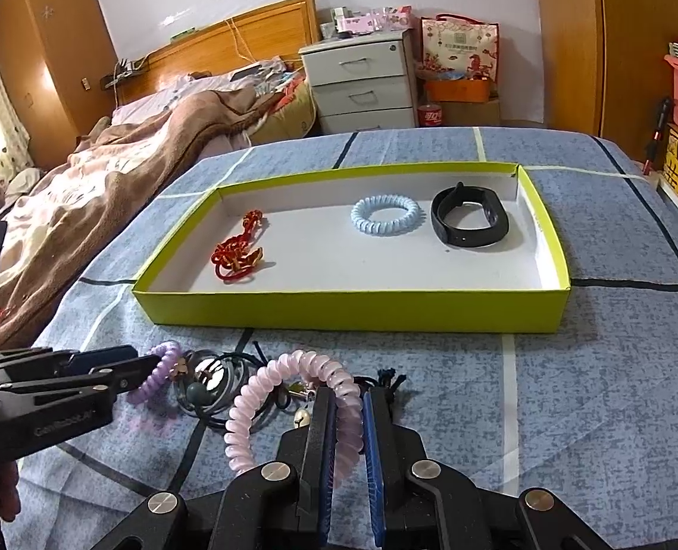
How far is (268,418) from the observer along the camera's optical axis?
0.174 m

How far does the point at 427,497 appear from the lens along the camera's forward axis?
0.065 m

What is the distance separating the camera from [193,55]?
1677 mm

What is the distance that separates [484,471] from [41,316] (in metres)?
0.642

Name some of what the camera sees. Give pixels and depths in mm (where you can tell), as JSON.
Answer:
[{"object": "yellow-green tray", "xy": [349, 310], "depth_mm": 194}, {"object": "wooden wardrobe", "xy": [634, 16]}, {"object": "brown blanket", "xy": [111, 176], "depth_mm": 784}, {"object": "pink coil band", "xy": [289, 402]}]

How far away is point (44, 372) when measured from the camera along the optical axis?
0.568 feet

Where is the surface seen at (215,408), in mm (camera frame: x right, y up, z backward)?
(-67, -71, -182)

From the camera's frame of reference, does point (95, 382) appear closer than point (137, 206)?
Yes

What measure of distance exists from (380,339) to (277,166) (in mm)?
304

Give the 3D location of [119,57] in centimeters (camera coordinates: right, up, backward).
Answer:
(-148.5, 153.0, -185.0)

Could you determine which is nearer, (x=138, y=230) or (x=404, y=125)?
(x=138, y=230)

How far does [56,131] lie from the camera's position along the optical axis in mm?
1712

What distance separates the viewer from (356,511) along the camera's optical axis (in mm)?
129

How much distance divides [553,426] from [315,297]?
0.443 ft

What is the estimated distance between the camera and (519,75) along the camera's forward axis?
1415 millimetres

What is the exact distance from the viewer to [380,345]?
0.196 meters

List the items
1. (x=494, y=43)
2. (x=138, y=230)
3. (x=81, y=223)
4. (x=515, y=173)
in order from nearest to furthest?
(x=515, y=173) < (x=138, y=230) < (x=81, y=223) < (x=494, y=43)

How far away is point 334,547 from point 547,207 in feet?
0.922
